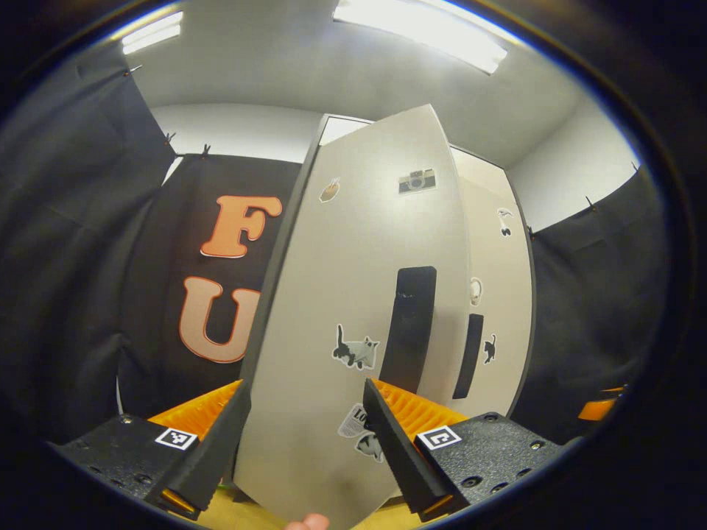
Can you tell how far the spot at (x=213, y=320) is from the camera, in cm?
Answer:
Its depth is about 68.7 cm.
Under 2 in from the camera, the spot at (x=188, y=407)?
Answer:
no
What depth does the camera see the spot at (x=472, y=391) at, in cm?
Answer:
About 28.6 cm.
